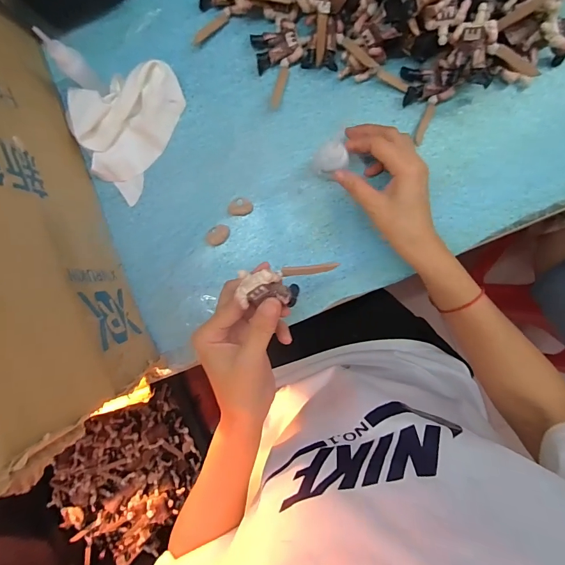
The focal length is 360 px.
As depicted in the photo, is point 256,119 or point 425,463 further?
point 256,119

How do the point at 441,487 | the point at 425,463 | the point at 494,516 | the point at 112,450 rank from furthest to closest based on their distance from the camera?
1. the point at 112,450
2. the point at 425,463
3. the point at 441,487
4. the point at 494,516

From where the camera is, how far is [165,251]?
38.6cm

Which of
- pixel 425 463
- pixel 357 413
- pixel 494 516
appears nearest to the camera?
pixel 494 516

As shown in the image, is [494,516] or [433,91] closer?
[494,516]

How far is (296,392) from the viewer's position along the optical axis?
1.594 ft

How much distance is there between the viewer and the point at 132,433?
1.994ft

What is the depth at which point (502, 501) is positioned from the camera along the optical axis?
8.93 inches

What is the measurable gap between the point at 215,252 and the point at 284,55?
0.685 feet

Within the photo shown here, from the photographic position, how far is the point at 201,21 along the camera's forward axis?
1.228ft

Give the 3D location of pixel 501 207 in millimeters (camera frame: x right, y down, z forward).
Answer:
(230, -79, 383)

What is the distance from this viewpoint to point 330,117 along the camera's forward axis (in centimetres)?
37.7

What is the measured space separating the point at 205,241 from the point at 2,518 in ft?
2.040

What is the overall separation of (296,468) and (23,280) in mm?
249

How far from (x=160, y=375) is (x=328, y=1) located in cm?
39.5

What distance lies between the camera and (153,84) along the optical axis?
35.6 centimetres

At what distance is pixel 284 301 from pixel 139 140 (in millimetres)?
243

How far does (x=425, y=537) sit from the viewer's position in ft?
0.681

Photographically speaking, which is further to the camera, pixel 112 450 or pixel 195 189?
pixel 112 450

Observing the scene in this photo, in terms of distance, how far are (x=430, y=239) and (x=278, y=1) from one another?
0.267 meters

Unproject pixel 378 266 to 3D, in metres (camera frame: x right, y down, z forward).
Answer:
(0.101, -0.017, 0.385)

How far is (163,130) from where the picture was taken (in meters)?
0.380

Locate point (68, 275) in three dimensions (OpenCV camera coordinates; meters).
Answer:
(-0.161, -0.006, 0.275)
